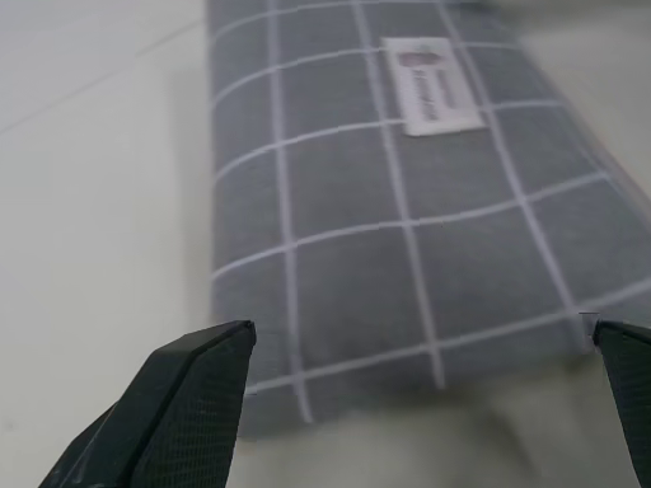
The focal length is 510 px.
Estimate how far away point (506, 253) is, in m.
0.12
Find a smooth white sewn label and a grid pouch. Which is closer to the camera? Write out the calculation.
Smooth white sewn label: at (429, 84), depth ≈ 16.0 cm
Grid pouch: at (406, 231), depth ≈ 13.0 cm
Compare the depths: 13.0 < 16.0
Answer: grid pouch
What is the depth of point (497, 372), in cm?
11.1
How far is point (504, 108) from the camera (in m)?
0.15
